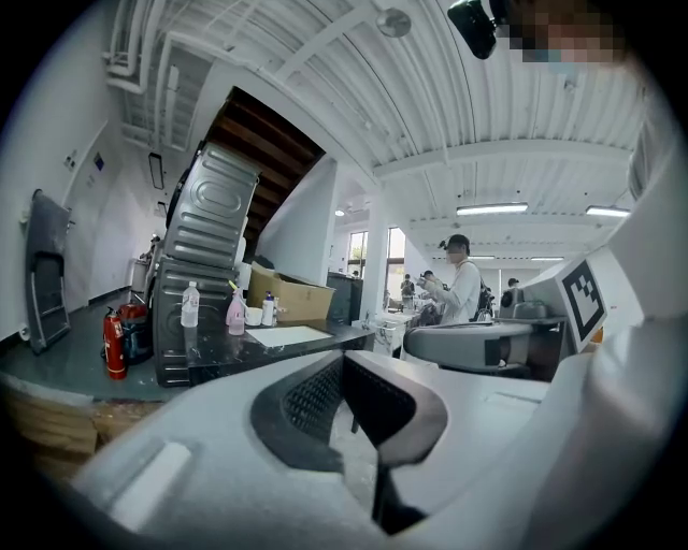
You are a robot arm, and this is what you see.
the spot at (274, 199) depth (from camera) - 7 feet
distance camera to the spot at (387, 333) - 5 feet
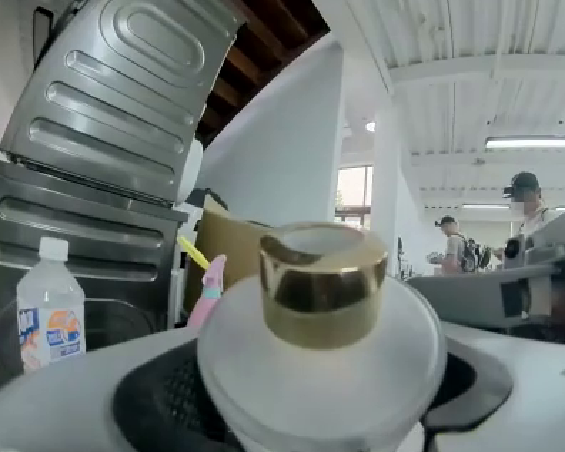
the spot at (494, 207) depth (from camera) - 11 feet
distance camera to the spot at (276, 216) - 5 feet
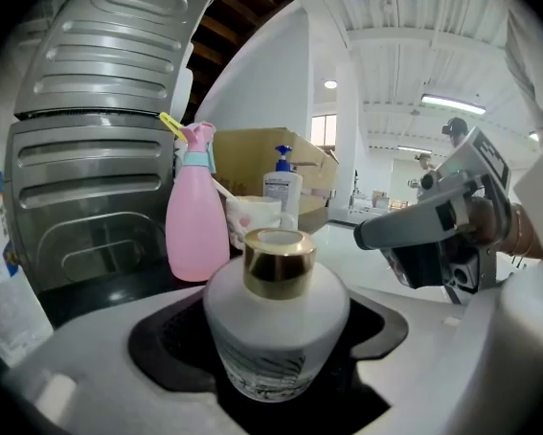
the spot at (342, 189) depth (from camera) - 5 feet
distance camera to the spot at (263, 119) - 4 feet
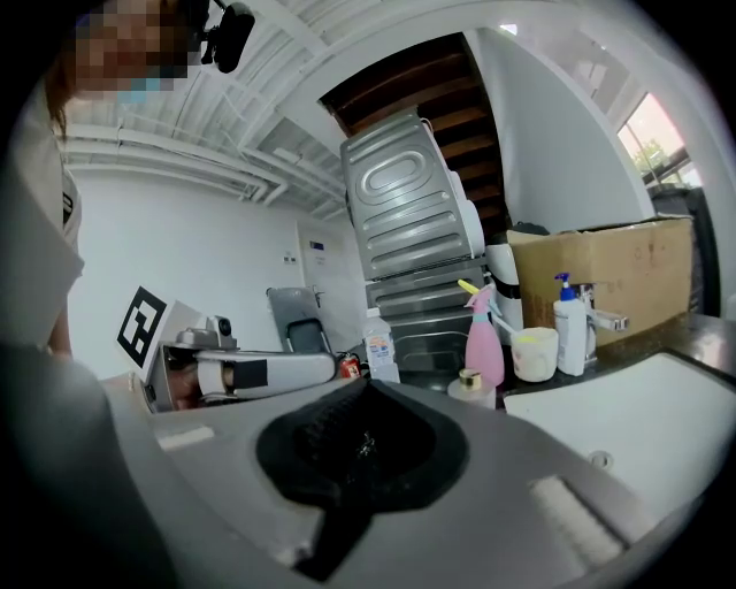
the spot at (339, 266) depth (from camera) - 10 feet
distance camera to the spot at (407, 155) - 2 feet
